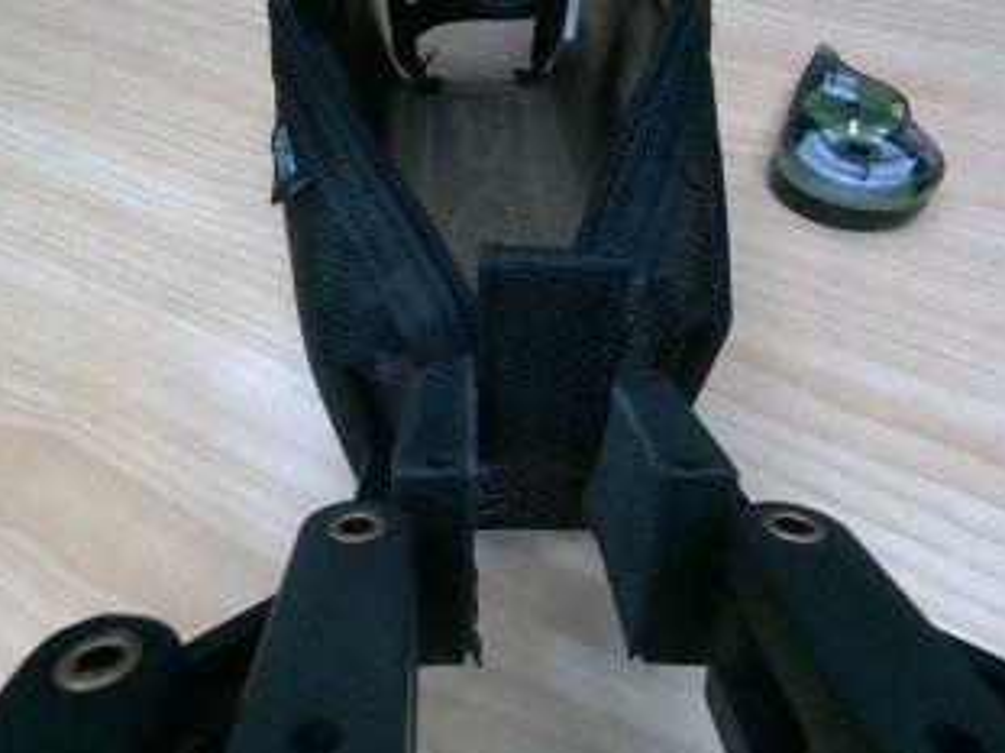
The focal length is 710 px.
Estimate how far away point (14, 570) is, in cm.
14.9
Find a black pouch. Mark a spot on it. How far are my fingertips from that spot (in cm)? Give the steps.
Where the fingertips would meet: at (519, 428), depth ≈ 11.2 cm
Black pouch: at (502, 192), depth ≈ 22.5 cm
Forward = object depth - fingertip depth = 22.5 - 11.2 = 11.3 cm
Right of the fingertips ≈ 0.3 cm
Down from the fingertips ≈ -6.9 cm
Straight-line distance = sqrt(forward^2 + right^2 + down^2) = sqrt(11.3^2 + 0.3^2 + (-6.9)^2) = 13.2 cm
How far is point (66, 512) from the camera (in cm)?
15.8
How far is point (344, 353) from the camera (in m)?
0.097
